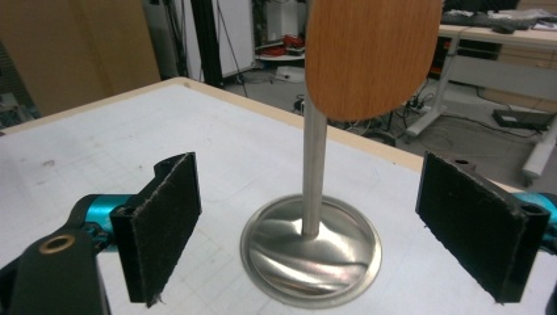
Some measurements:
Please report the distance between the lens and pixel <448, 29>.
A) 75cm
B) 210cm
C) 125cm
C
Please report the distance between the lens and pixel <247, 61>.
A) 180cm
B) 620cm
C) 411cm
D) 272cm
D
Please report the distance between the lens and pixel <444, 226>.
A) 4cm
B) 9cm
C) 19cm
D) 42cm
B
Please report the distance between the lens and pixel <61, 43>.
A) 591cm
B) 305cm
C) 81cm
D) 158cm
D
